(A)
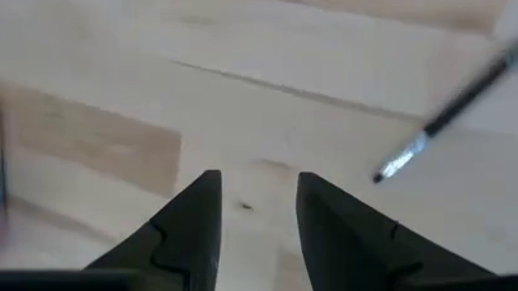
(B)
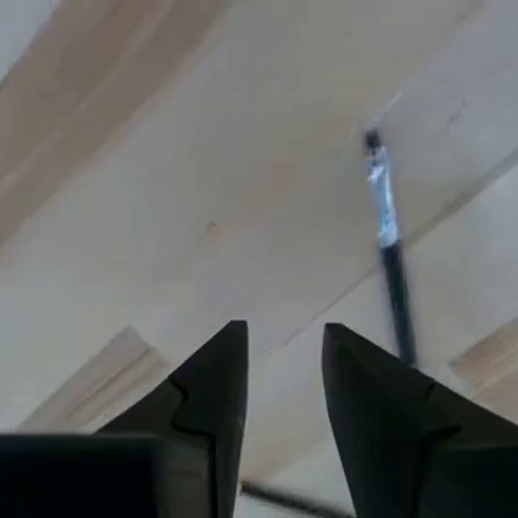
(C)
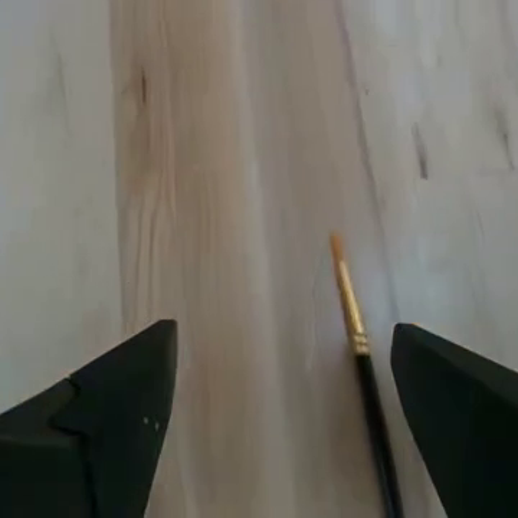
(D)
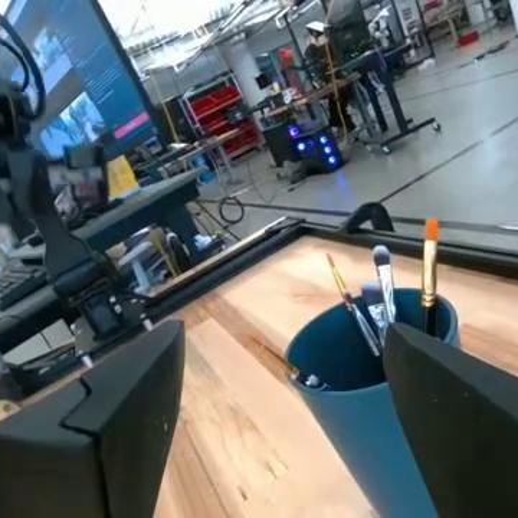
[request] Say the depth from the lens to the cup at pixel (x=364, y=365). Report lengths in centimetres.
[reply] 27.2 centimetres
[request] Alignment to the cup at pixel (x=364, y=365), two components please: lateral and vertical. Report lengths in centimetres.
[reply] right: 6.1 centimetres, down: 9.7 centimetres
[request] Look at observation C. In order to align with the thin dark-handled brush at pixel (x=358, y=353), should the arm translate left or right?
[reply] right
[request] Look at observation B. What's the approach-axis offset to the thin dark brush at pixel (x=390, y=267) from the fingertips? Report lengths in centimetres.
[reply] 5.4 centimetres
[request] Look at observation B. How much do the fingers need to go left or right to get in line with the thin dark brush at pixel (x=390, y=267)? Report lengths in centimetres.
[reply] right: 4.0 centimetres
